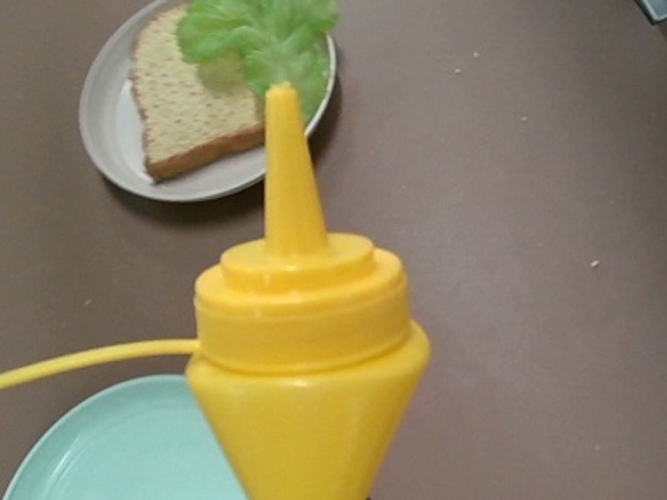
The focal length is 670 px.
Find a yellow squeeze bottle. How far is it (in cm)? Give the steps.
Pixel: (310, 361)
Opposite edges: (189, 365), (396, 425)
Span in the image = √((396 - 189)² + (425 - 365)²) = 216 px
Physical span ≈ 3.8 cm
Distance = focal length × physical span / span in the image = 670 × 3.8 / 216 = 11.8 cm
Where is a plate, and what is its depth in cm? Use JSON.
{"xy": [127, 499], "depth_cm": 41.2}
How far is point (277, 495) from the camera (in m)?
0.114
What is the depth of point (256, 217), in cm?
47.9
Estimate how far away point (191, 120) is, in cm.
49.4
